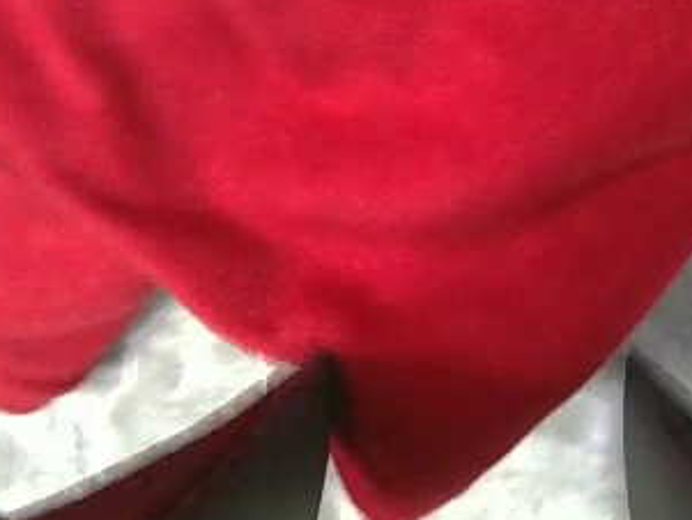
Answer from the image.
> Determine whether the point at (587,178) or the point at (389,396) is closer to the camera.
the point at (587,178)
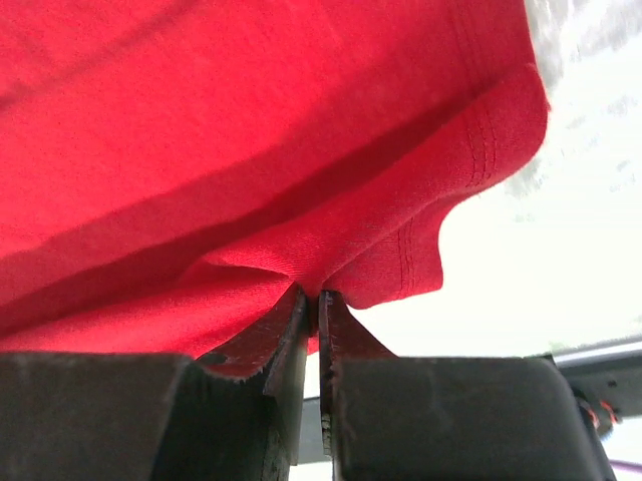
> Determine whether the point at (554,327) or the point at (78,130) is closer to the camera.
the point at (78,130)
